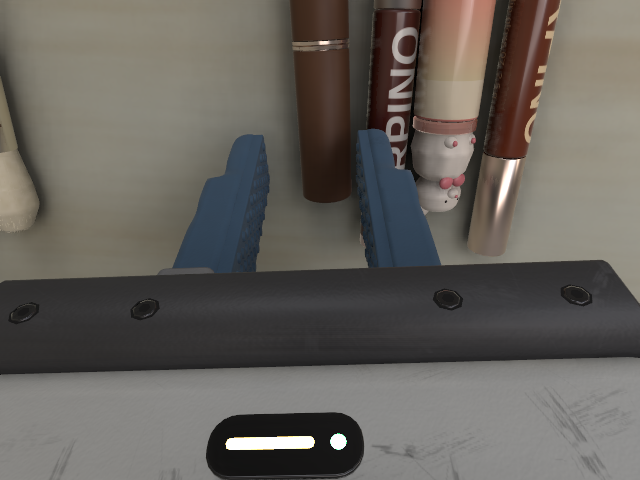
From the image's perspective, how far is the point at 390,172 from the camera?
0.421 ft

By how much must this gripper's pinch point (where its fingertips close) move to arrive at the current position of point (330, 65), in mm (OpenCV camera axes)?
(7, -30, -9)

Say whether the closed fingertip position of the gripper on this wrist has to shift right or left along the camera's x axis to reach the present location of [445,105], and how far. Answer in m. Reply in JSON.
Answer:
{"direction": "right", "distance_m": 0.047}

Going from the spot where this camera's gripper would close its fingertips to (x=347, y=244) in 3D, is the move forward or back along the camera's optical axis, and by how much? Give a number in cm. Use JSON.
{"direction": "forward", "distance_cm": 4.4}

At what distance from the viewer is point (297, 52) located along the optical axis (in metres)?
0.154

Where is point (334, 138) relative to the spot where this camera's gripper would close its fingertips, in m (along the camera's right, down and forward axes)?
(0.008, -0.007, 0.002)

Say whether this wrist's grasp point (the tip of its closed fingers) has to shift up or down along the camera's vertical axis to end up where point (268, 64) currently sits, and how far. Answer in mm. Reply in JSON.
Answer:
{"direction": "up", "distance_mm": 38}

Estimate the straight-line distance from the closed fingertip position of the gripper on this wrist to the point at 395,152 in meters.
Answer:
0.033

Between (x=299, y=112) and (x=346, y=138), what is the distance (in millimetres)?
20

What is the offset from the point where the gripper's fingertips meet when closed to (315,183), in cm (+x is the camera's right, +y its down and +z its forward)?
(0.1, 0.8, 1.0)

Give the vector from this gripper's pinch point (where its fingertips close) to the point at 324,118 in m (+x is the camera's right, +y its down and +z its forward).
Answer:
(0.005, -0.014, -0.002)

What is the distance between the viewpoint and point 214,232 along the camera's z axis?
11.0 cm

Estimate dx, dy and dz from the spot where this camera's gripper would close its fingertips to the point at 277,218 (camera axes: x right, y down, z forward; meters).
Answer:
(-0.016, 0.021, 0.038)

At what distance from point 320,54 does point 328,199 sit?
0.174ft

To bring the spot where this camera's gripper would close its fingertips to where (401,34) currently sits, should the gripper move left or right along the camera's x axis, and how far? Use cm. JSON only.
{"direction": "right", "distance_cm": 3.1}

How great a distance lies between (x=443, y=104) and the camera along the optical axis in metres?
0.154

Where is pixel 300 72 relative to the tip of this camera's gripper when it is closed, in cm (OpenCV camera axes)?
(-0.4, -2.9, -0.5)

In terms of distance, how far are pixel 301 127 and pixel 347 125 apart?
17 millimetres

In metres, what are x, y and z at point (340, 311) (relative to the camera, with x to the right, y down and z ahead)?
(0.003, 0.012, 0.071)

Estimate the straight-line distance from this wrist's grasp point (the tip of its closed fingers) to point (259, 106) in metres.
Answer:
0.036
